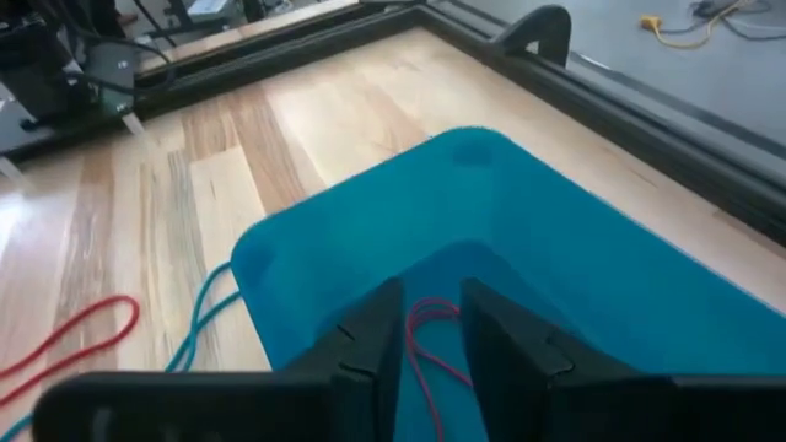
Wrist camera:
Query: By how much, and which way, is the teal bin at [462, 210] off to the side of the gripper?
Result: Right 25 millimetres.
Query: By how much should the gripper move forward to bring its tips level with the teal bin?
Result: 102 millimetres.
